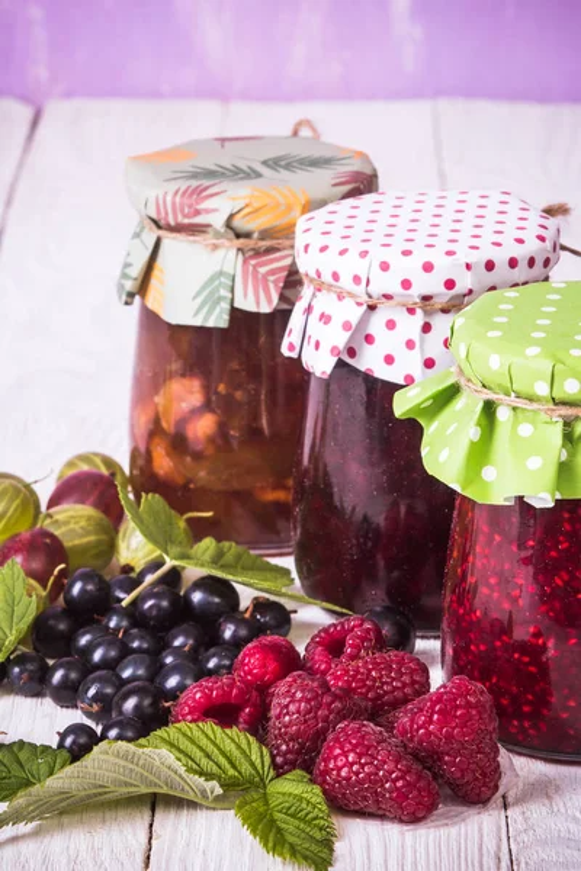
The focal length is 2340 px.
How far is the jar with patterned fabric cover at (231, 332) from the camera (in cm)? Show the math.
Edge pixels: (305, 120), (202, 536)
Physical size ≈ 10.3 cm
Size in pixels = √((305 - 202)² + (536 - 120)²) = 429 px
Distance from the camera = focal length × physical size / size in pixels = 2340 × 10.3 / 429 = 56.2 cm
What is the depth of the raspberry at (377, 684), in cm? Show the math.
Edge pixels: (332, 689), (427, 666)
Physical size ≈ 2.0 cm
Size in pixels = √((427 - 332)² + (689 - 666)²) = 98 px
Distance from the camera = focal length × physical size / size in pixels = 2340 × 2.0 / 98 = 47.8 cm
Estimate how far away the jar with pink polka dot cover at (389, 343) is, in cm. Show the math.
Edge pixels: (445, 192), (314, 599)
Physical size ≈ 9.4 cm
Size in pixels = √((445 - 314)² + (599 - 192)²) = 428 px
Distance from the camera = focal length × physical size / size in pixels = 2340 × 9.4 / 428 = 51.4 cm
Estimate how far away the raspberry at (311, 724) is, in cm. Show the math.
Edge pixels: (350, 697), (278, 774)
Physical size ≈ 2.1 cm
Size in pixels = √((350 - 278)² + (774 - 697)²) = 105 px
Distance from the camera = focal length × physical size / size in pixels = 2340 × 2.1 / 105 = 46.8 cm
